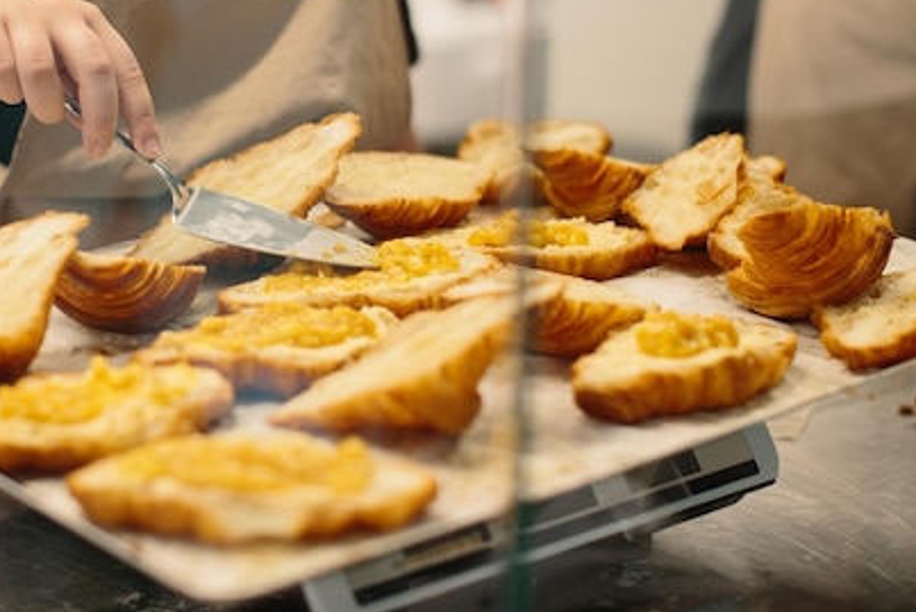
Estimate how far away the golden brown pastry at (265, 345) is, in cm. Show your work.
Endpoints: (138, 352), (364, 352)
Actual size ≈ 12.3 cm
Apparent size = 364 - 138 = 226 px
Focal length ≈ 1730 px
Distance from the camera = focal length * actual size / apparent size = 1730 * 12.3 / 226 = 94.2 cm
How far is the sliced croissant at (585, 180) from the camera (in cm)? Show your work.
Endpoints: (531, 151), (648, 176)
Actual size ≈ 8.5 cm
Apparent size = sqrt((648 - 531)^2 + (176 - 151)^2) = 120 px
Distance from the camera = focal length * actual size / apparent size = 1730 * 8.5 / 120 = 122.5 cm
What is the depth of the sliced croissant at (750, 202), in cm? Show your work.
Endpoints: (785, 167), (706, 249)
Actual size ≈ 8.0 cm
Apparent size = sqrt((785 - 706)^2 + (249 - 167)^2) = 114 px
Distance from the camera = focal length * actual size / apparent size = 1730 * 8.0 / 114 = 121.4 cm
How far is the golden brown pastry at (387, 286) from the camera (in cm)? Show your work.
Endpoints: (222, 311), (472, 249)
Actual size ≈ 15.6 cm
Apparent size = sqrt((472 - 222)^2 + (311 - 249)^2) = 258 px
Distance from the camera = focal length * actual size / apparent size = 1730 * 15.6 / 258 = 104.6 cm
